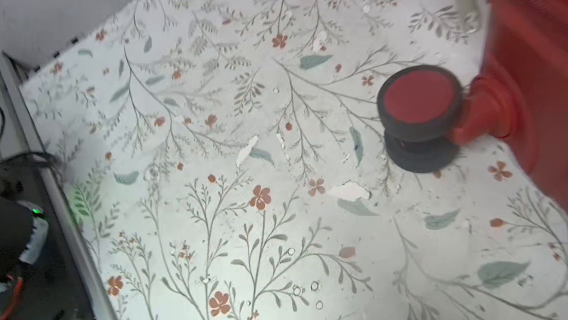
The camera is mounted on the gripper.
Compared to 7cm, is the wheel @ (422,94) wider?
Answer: no
